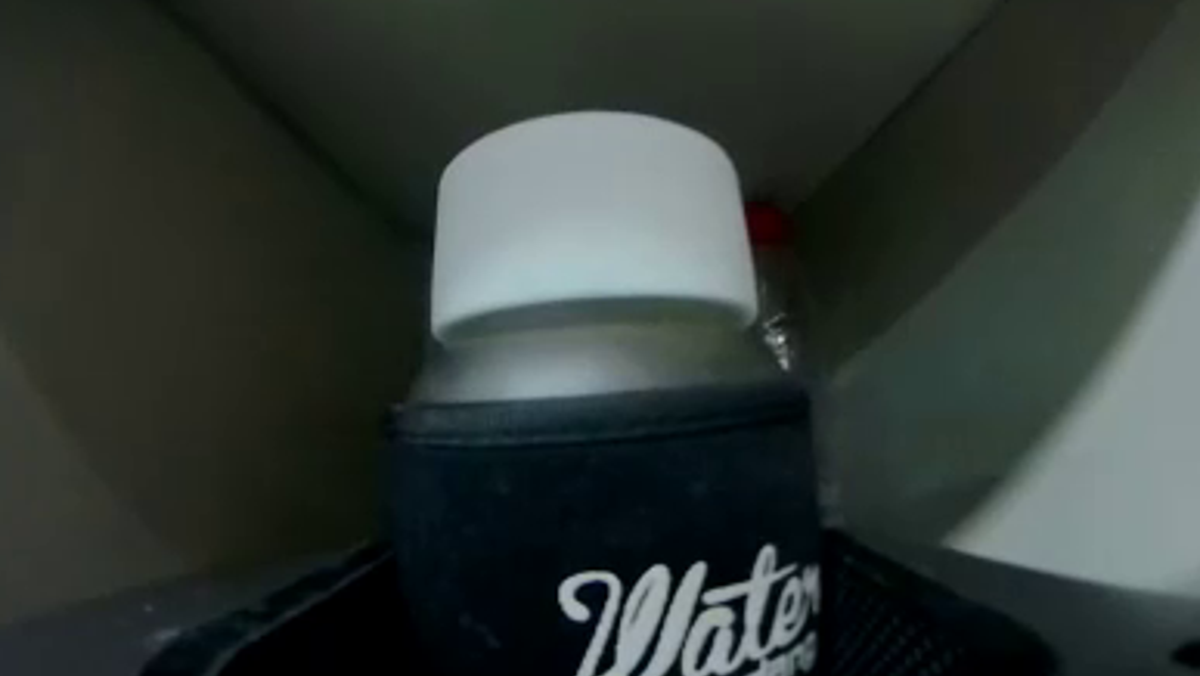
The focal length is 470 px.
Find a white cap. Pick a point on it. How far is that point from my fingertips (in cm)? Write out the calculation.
Where the fingertips would meet: at (645, 518), depth ≈ 11.0 cm
White cap: at (556, 209), depth ≈ 8.6 cm
Forward = object depth − fingertip depth = 8.6 − 11.0 = -2.4 cm
Right of the fingertips ≈ -1.9 cm
Down from the fingertips ≈ -7.1 cm
Straight-line distance = √(forward² + right² + down²) = √((-2.4)² + (-1.9)² + (-7.1)²) = 7.7 cm
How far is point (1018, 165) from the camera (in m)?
0.127
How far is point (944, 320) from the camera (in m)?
0.171
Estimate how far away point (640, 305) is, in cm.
8.4
